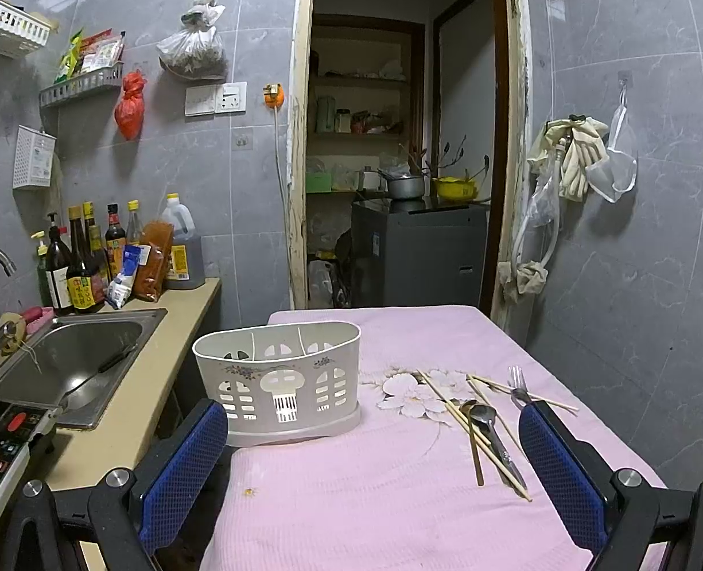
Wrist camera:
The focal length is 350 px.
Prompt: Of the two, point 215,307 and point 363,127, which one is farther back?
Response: point 363,127

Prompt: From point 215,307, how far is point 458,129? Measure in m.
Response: 1.52 m

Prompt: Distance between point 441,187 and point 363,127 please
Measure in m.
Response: 0.87 m

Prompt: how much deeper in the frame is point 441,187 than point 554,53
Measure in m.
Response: 0.71 m

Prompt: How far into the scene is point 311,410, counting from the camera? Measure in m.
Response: 0.38 m

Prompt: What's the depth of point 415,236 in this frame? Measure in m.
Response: 1.43 m

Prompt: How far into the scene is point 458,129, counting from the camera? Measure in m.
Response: 1.73 m

